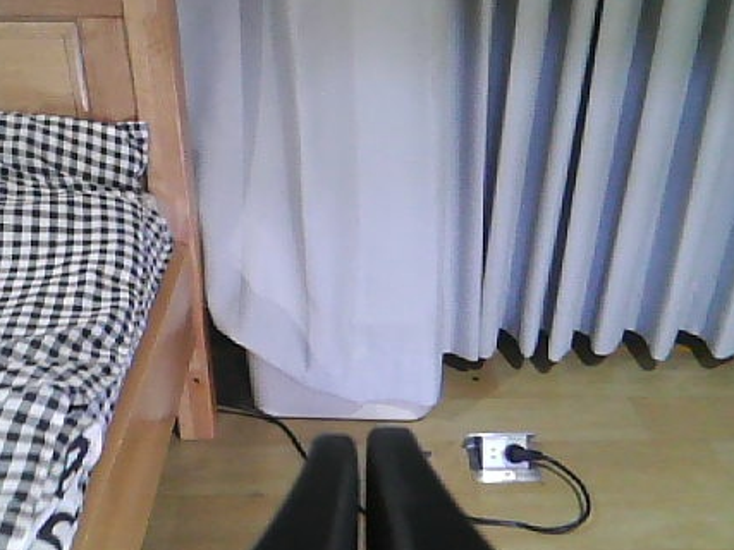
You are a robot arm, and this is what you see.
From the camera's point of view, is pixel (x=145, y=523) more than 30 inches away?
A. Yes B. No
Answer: A.
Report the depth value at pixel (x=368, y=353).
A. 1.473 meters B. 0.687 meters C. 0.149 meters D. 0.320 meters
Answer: A.
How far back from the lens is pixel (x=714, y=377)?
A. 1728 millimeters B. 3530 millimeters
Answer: A.
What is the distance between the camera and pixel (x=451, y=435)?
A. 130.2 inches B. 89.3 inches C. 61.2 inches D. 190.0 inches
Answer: C.
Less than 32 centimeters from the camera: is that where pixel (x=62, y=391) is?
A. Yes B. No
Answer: B.
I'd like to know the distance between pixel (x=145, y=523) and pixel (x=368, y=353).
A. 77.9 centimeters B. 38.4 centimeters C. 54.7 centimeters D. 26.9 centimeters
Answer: C.
